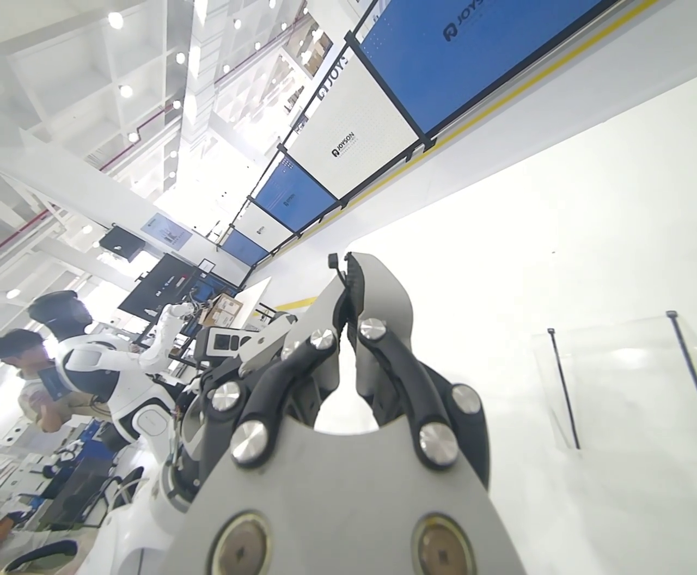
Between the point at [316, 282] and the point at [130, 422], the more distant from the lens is the point at [316, 282].
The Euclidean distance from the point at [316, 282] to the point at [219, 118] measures 4.71 metres.
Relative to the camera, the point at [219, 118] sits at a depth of 4.90 metres.
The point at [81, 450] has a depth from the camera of 3.42 metres.
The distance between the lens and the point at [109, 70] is 3.49 metres.
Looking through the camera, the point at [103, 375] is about 1.28 metres away.
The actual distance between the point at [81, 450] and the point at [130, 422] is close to 3.77 metres.
